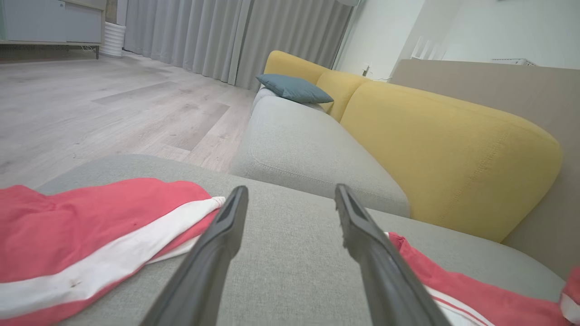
the surface at 181,248 depth value (cm) = 23
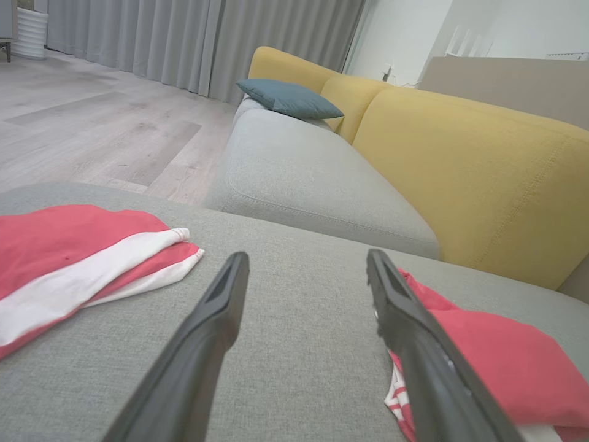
the surface at 292,425 depth value (cm) = 19
